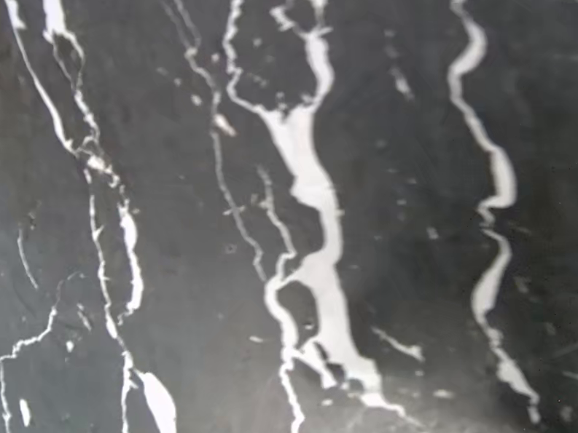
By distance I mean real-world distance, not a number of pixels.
How far is the point at (173,213) to the point at (371,331)?

2.0 inches

I want the one farther from the camera, the point at (411,315) or the point at (173,213).

the point at (173,213)

Which is the far one, the point at (26,267) or the point at (232,274)?

the point at (26,267)

Please estimate how far the point at (294,163) lies from the point at (411,315).

1.5 inches

Find the depth of the point at (294,163).

4.0 inches

Please estimate how far the point at (232,274) lies from the point at (160,131).

1.3 inches

What's the depth to the point at (160,131)?

4.6 inches

From the camera, how far is the point at (371,331)?

3.9 inches

